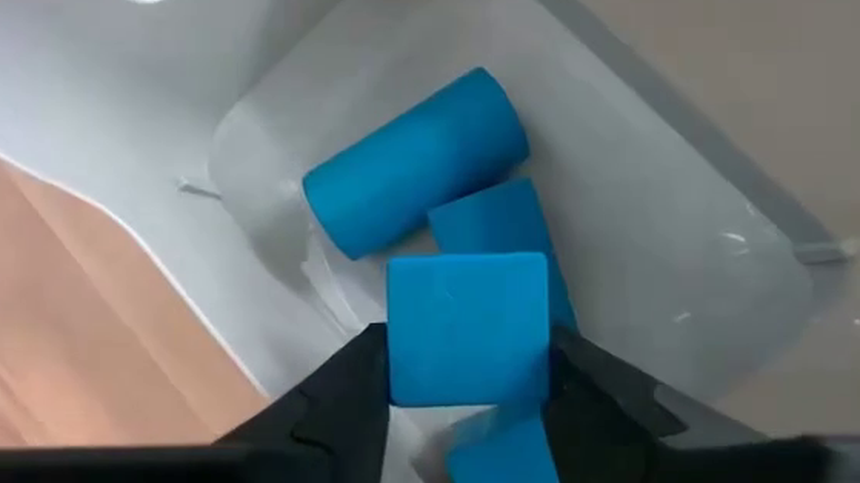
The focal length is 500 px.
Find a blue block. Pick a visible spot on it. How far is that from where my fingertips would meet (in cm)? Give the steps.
Where the fingertips would meet: at (465, 341), depth ≈ 10.9 cm
Blue block: at (466, 300), depth ≈ 8.9 cm
Forward = object depth − fingertip depth = 8.9 − 10.9 = -2.0 cm
Right of the fingertips ≈ -0.2 cm
Down from the fingertips ≈ -1.1 cm
Distance = √(forward² + right² + down²) = √((-2.0)² + (-0.2)² + (-1.1)²) = 2.3 cm
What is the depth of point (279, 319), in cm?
13.8
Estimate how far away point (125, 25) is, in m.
0.124
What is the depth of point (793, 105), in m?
0.145
